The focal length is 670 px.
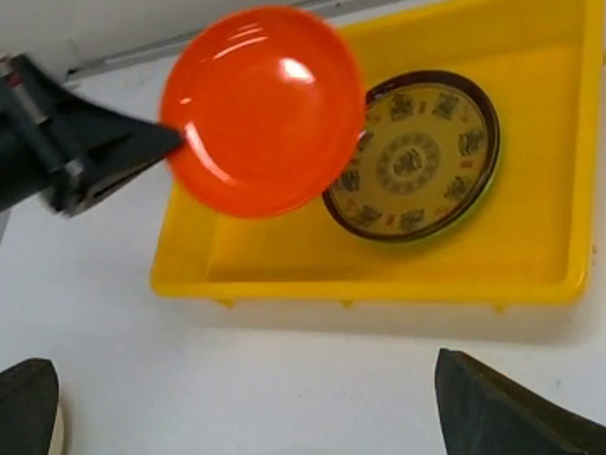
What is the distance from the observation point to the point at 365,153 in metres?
0.57

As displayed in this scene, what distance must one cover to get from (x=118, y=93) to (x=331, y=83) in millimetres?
482

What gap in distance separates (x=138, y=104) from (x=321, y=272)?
378 mm

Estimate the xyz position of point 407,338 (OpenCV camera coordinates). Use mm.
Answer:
(79, 85, 507)

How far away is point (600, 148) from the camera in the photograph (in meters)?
0.49

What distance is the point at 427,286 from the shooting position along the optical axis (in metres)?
0.45

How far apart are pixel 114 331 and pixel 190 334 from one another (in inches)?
4.26

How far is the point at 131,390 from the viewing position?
2.101ft

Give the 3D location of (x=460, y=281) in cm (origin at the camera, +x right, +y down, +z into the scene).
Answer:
(11.7, 4.1, 50.0)

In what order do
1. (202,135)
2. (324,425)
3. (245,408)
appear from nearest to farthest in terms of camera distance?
(202,135) → (324,425) → (245,408)

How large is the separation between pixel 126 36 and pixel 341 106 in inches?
20.00

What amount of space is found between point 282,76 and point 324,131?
0.06 meters

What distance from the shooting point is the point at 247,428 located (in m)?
0.55

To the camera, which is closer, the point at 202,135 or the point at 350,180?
the point at 202,135

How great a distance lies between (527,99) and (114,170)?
318mm

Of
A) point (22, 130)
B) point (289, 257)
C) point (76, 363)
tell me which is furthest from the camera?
point (76, 363)

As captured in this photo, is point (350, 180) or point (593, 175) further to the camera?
point (350, 180)

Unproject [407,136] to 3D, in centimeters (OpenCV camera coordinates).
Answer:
(8.4, -7.3, 55.4)

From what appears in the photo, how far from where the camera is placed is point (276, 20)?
0.47m

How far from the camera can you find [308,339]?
21.80 inches

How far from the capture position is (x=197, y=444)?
57.2 cm

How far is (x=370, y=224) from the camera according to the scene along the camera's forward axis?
0.54 meters

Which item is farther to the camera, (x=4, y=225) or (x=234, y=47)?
(x=4, y=225)
